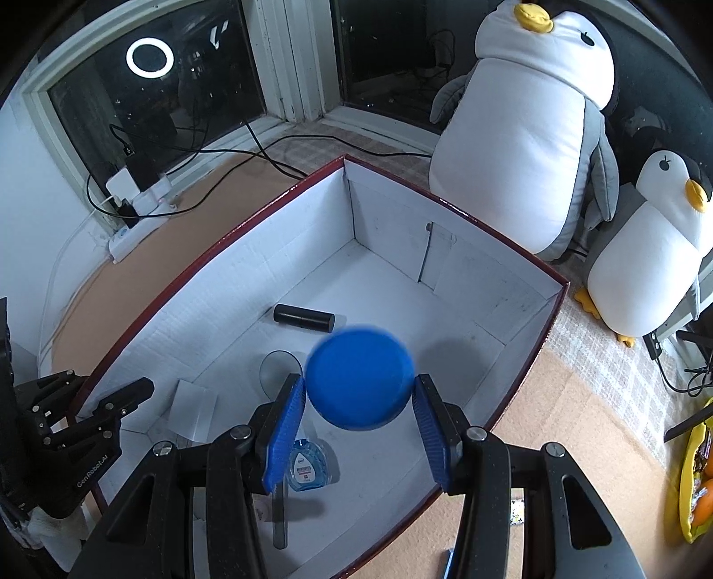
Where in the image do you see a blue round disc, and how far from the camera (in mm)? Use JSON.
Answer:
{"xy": [361, 376], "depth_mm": 113}

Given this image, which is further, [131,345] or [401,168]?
[401,168]

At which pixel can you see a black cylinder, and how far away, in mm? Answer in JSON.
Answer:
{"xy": [303, 317], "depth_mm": 227}

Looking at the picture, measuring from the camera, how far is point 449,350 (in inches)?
8.65

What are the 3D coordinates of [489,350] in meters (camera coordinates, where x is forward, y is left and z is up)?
(0.217, -0.113, -0.036)

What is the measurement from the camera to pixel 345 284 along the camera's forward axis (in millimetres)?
256

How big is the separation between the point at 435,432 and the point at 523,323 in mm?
144

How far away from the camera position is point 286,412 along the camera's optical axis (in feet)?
0.29

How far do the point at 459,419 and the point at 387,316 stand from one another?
0.521ft

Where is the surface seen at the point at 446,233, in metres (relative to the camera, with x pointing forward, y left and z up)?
(0.181, -0.062, 0.053)

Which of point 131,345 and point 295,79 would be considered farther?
point 295,79

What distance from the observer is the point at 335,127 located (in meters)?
0.43

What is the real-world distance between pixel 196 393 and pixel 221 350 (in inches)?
1.91

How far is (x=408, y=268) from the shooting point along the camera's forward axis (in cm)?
24.8

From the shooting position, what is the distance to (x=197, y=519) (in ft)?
0.51

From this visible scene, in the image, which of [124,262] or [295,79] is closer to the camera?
[124,262]

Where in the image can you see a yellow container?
[695, 480]

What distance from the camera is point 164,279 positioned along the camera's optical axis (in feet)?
0.92

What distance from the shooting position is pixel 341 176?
8.06 inches

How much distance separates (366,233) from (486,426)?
204 millimetres
